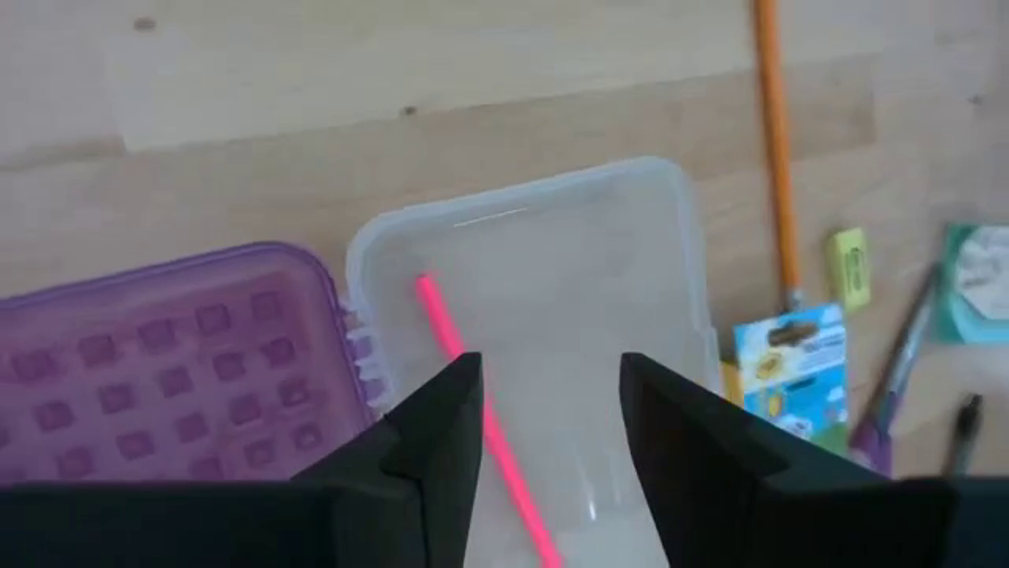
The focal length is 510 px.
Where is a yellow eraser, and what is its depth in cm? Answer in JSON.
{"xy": [845, 245], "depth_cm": 27.5}
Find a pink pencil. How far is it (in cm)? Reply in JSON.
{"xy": [443, 325], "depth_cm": 20.0}
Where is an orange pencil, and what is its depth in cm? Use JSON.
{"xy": [768, 24], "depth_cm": 24.3}
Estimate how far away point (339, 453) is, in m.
0.065
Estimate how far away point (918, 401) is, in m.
0.327
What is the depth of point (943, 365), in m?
0.332
